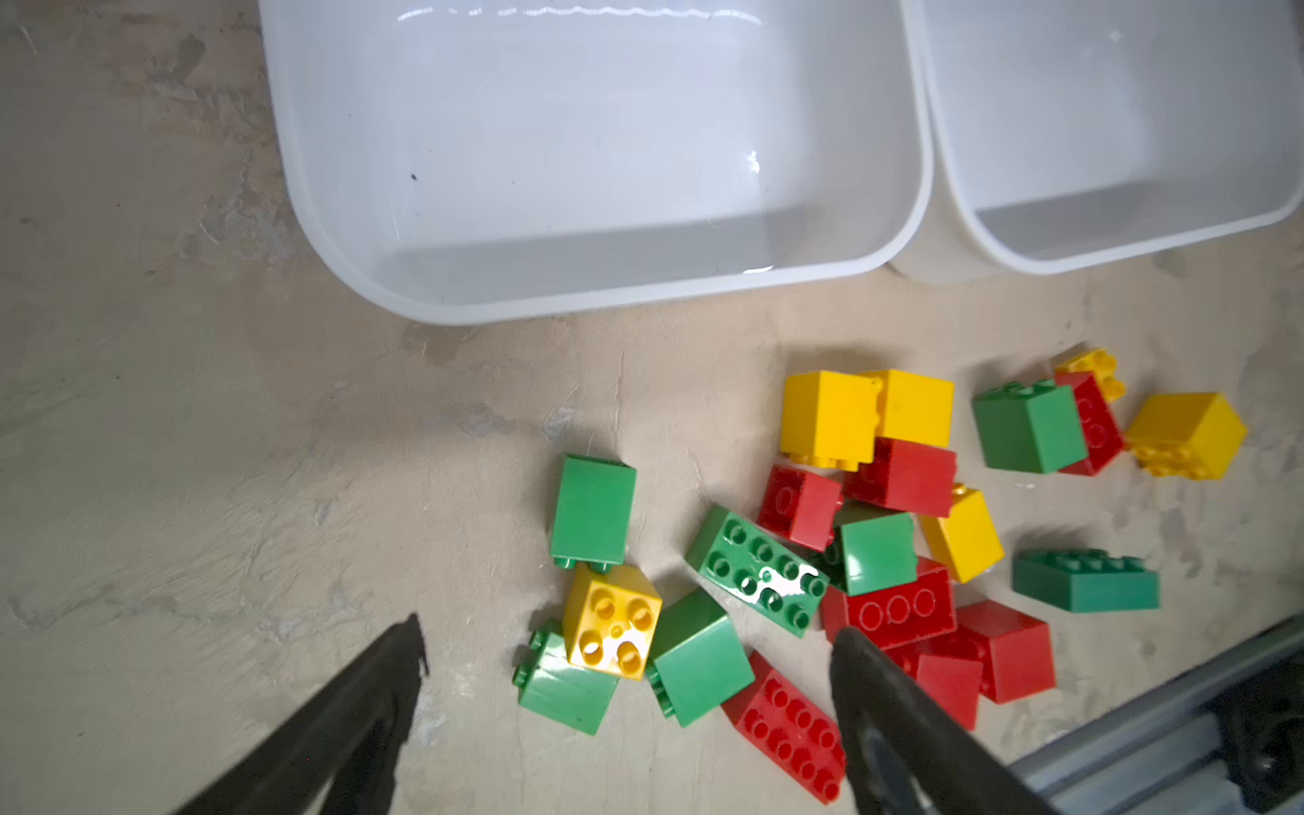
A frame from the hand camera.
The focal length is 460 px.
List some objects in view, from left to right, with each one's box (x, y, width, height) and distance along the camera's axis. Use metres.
white plastic bin: [261, 0, 671, 325], 0.213 m
green toy brick: [513, 620, 106, 115], 0.204 m
green toy brick: [551, 455, 85, 118], 0.193 m
yellow toy brick: [563, 562, 99, 119], 0.183 m
green toy brick: [646, 588, 109, 139], 0.201 m
green toy brick: [687, 505, 142, 133], 0.218 m
red toy brick: [721, 652, 125, 152], 0.220 m
red toy brick: [757, 465, 87, 86], 0.213 m
yellow toy brick: [780, 372, 102, 100], 0.217 m
red toy brick: [820, 558, 137, 92], 0.237 m
red toy brick: [844, 438, 114, 80], 0.225 m
yellow toy brick: [861, 369, 94, 79], 0.227 m
yellow toy brick: [918, 484, 86, 99], 0.250 m
red toy brick: [928, 600, 128, 104], 0.235 m
green toy brick: [973, 380, 115, 93], 0.243 m
green toy brick: [1013, 549, 147, 64], 0.244 m
red toy brick: [1055, 372, 71, 104], 0.263 m
yellow toy brick: [1055, 348, 72, 55], 0.279 m

